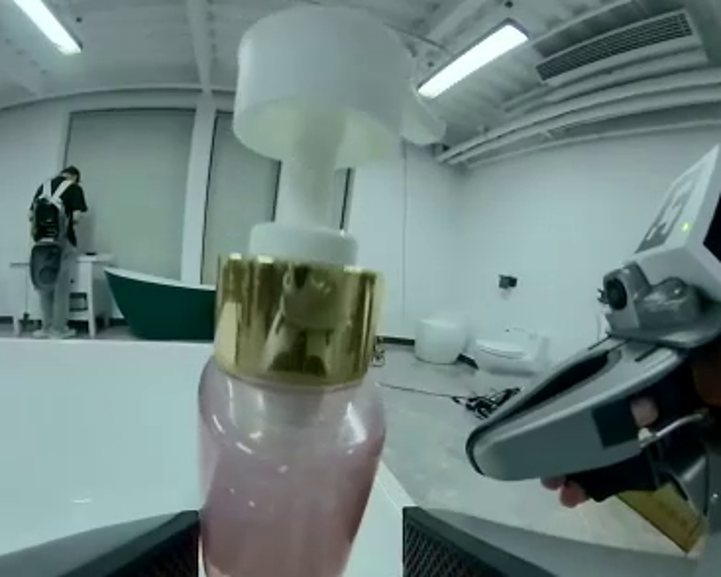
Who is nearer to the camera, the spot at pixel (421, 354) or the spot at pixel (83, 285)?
The spot at pixel (83, 285)
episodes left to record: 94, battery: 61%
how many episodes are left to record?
94 episodes
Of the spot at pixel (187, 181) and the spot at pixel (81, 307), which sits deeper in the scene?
The spot at pixel (187, 181)
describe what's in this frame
A pink bottle with a gold collar and white pump top is up close between the gripper jaws, with another handheld gripper device on the right and a person standing near a dark green tub in the back.
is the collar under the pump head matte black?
No, it's shiny gold
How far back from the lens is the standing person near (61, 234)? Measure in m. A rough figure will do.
1.9 metres
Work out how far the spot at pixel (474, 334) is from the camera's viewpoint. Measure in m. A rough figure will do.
3.6 metres
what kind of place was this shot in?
A white room set up like a bathroom
